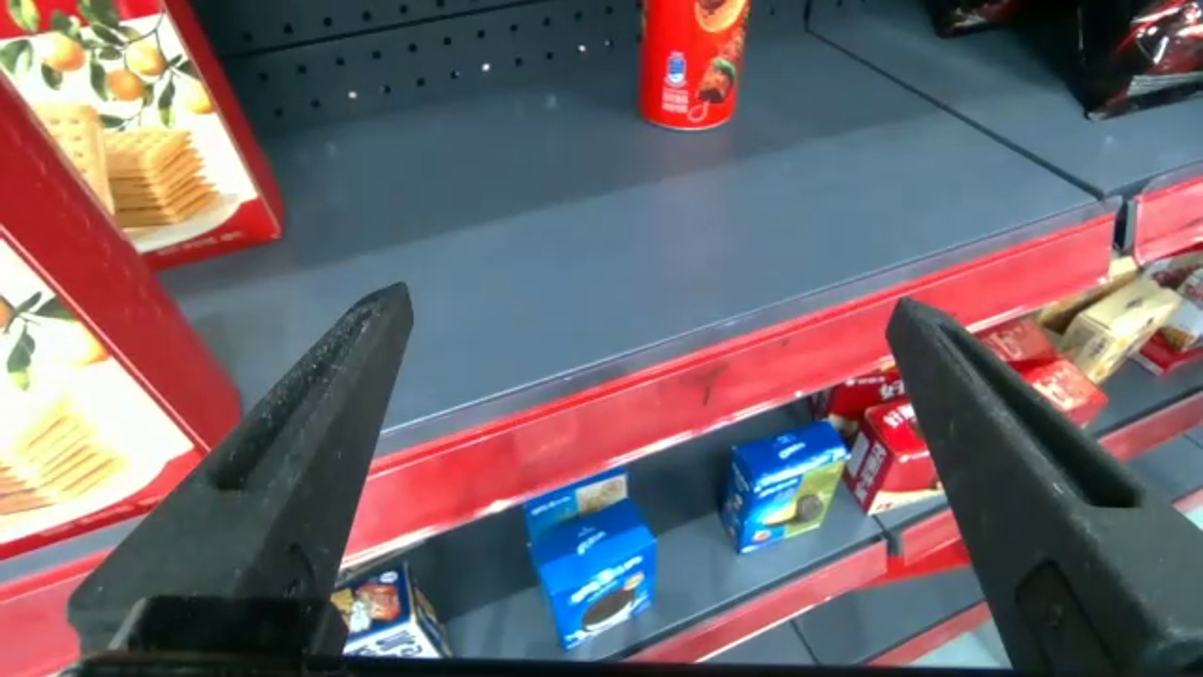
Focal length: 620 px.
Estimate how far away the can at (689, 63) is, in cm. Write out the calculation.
Real size ≈ 6.2 cm
Opposite edges: (641, 61), (740, 66)
Size in the image = sqrt((740 - 641)^2 + (66 - 61)^2) = 99 px
Distance from the camera = focal length * real size / size in the image = 620 * 6.2 / 99 = 38.8 cm
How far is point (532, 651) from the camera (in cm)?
58.5
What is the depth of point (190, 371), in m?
0.216
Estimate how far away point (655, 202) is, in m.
0.350
